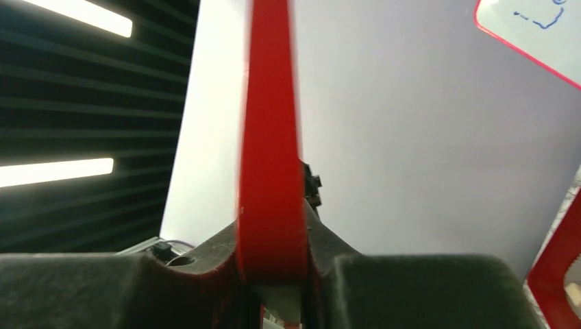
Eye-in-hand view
Q: how far away is the point at (201, 114) from the camera in this shot
Measure in cm. Reply in plain English.
A: The photo places the point at (201, 114) at a depth of 84.2cm.
Q: Find the real distance, not the image one, between the point at (432, 245) and the point at (40, 94). Measure in cm. Reply in plain English.
A: The Euclidean distance from the point at (432, 245) to the point at (40, 94) measures 223.2cm.
Q: Which sits further from the lens, the point at (290, 204) or the point at (432, 245)? Reply in plain English.
A: Between the point at (432, 245) and the point at (290, 204), the object deeper in the scene is the point at (432, 245).
Q: So how far away from us is the point at (40, 94) in this picture in cm? Reply in plain English.
A: From the lens, the point at (40, 94) is about 177.4cm away.
